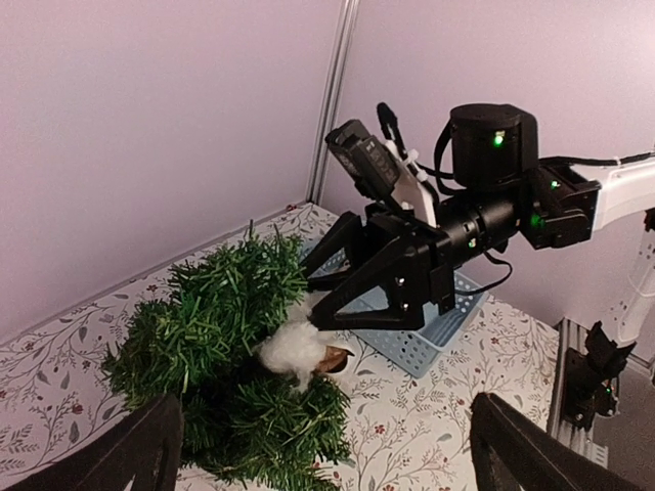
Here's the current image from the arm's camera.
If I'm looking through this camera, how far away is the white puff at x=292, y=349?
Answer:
That's 7.9 inches.
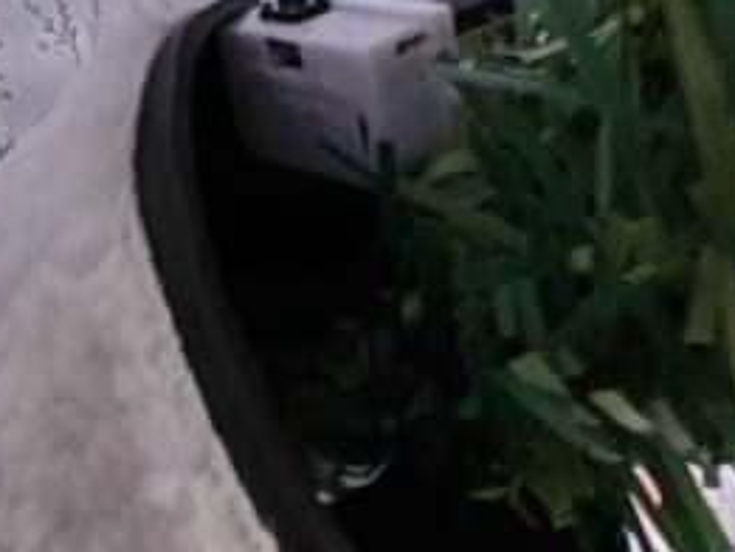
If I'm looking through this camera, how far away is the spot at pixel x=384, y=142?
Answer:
That's 4.2 inches.
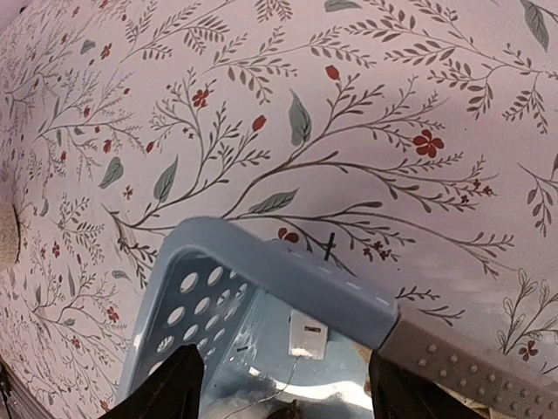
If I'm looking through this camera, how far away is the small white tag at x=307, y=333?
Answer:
That's 5.8 inches.
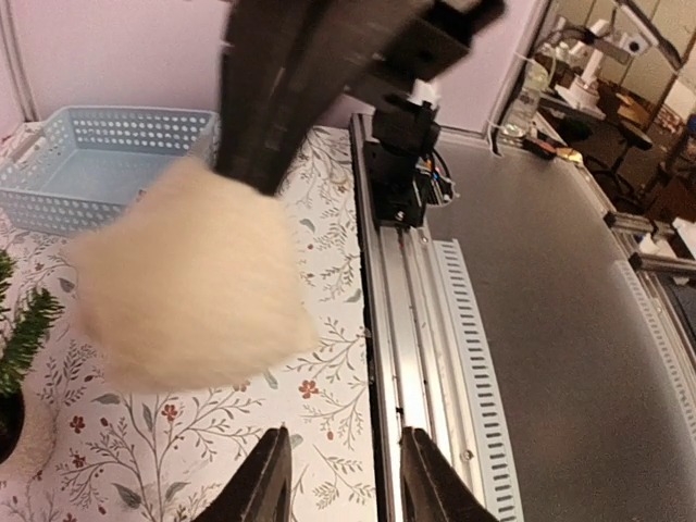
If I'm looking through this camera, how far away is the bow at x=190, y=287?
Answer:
That's 2.1 inches.
